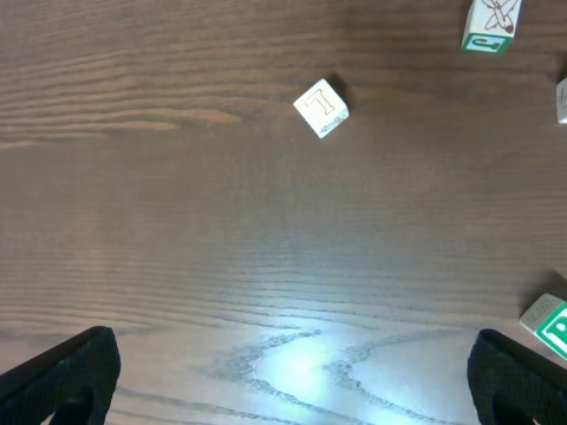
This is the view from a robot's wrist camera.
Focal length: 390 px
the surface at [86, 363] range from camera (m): 0.084
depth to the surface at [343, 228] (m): 0.313
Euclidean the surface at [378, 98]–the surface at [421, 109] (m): 0.034
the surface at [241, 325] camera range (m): 0.333
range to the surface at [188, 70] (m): 0.346
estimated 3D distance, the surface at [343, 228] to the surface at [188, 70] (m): 0.197
